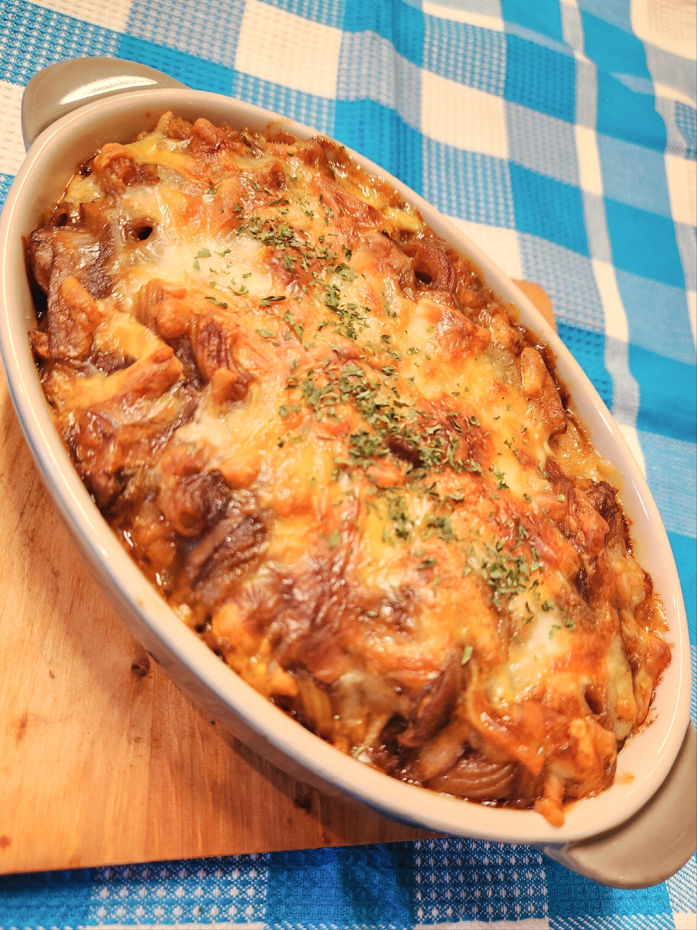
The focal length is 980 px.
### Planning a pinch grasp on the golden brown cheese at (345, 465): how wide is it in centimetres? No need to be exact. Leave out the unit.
11

